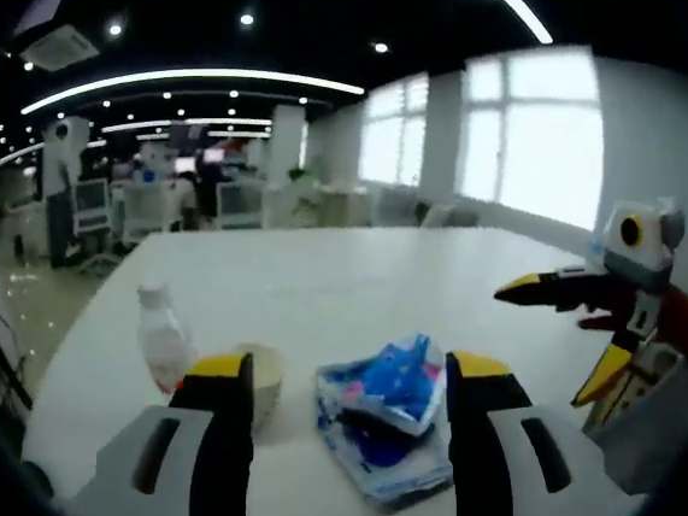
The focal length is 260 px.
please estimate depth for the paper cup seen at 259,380 21.9 cm
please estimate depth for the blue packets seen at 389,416 21.5 cm
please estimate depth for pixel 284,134 518.0 cm
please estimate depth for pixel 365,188 367.3 cm
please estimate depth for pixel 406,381 25.8 cm
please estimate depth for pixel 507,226 222.4 cm
